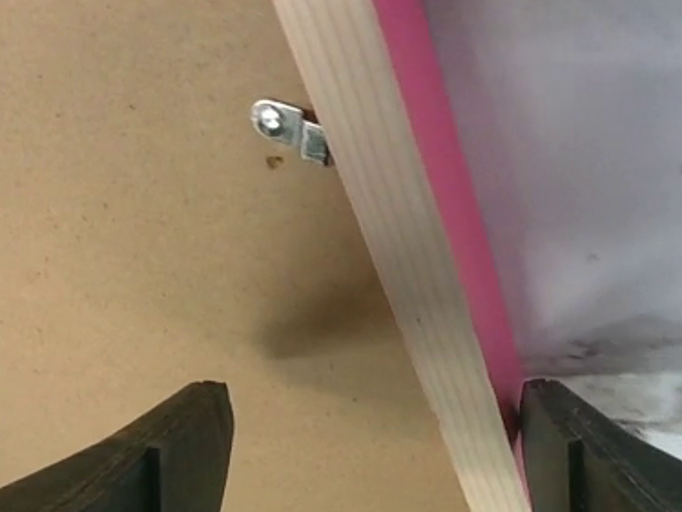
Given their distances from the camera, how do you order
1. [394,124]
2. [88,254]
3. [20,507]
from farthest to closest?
[88,254], [394,124], [20,507]

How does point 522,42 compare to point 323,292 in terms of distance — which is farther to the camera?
point 323,292

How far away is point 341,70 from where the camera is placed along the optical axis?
0.365 ft

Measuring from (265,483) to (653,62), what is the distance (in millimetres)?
153

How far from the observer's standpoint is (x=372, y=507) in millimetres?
194

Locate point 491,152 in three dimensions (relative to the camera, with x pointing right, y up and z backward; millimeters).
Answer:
(27, 18, -127)

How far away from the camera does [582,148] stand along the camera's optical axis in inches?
4.73

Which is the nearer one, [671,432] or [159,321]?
[671,432]

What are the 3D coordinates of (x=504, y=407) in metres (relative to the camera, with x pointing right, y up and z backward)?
(0.033, -0.030, -0.140)

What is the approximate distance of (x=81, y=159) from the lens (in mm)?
156

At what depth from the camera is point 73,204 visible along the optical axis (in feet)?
0.541

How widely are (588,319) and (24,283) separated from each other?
138 millimetres

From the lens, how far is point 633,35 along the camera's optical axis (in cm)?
10.7

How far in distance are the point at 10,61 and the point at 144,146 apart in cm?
3.0

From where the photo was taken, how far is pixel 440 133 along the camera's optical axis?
120mm

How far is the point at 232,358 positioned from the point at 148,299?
0.024m

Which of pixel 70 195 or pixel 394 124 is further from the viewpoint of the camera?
pixel 70 195

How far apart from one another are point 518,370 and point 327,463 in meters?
0.064

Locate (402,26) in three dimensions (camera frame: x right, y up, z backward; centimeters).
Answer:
(0.9, 3.5, -11.0)

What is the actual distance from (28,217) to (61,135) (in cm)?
2.9

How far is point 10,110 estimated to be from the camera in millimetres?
155

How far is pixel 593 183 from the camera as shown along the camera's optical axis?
4.84 inches

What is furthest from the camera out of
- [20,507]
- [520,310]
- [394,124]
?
[520,310]
